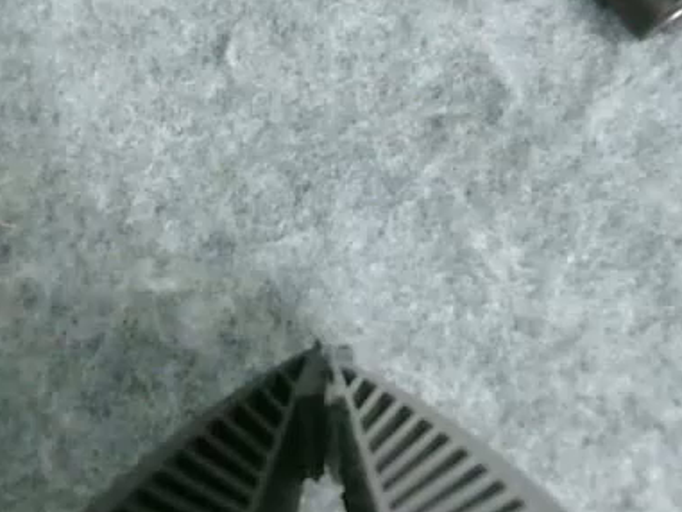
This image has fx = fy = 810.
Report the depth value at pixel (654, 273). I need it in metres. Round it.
It's roughly 0.13m from the lens.

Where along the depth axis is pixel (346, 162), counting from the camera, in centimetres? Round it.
Roughly 13cm.

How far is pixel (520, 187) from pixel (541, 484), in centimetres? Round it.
Around 5cm, point to point.

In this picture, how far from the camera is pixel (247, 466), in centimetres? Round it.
Pixel (247, 466) sits about 10cm away.

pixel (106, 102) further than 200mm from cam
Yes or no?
No.

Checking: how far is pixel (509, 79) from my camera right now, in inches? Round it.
Somewhere near 5in.

